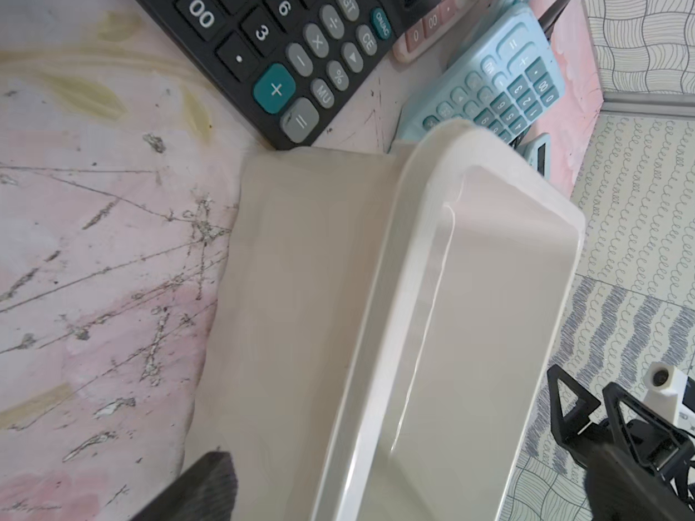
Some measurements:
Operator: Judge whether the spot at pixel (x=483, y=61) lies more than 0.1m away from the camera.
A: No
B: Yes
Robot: B
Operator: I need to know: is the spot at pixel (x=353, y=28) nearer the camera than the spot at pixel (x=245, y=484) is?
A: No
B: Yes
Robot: A
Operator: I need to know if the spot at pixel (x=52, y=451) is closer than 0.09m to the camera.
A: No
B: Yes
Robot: A
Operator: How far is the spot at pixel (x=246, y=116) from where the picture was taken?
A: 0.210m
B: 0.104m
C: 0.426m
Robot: A
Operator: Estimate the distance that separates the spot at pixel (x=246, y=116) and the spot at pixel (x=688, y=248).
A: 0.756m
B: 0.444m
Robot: A
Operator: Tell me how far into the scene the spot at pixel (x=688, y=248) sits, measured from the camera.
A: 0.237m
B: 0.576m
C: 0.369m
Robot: B
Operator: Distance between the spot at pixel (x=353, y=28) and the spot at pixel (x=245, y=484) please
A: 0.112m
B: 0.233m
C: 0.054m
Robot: B
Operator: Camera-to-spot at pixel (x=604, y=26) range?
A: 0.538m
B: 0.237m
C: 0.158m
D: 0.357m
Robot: A
